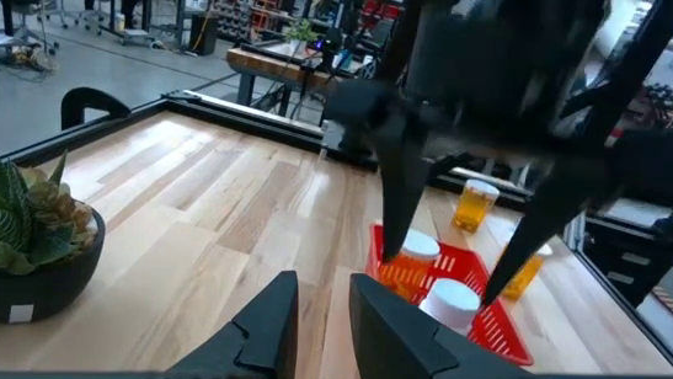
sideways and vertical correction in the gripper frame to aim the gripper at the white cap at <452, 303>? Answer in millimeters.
103 millimeters to the right, then 93 millimeters down
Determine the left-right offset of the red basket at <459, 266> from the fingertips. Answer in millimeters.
156 millimeters to the right
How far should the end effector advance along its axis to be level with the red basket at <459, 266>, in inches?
10 inches
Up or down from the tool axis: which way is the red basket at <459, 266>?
down
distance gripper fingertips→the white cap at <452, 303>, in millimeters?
205 millimeters
